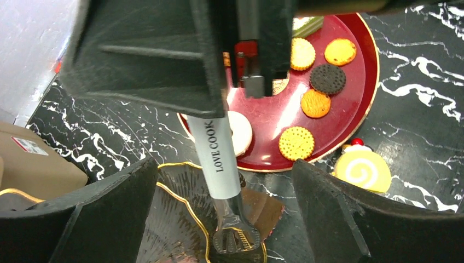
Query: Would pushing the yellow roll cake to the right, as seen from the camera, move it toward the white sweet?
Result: No
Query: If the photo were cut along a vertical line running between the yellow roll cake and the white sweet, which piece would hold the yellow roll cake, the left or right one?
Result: Right
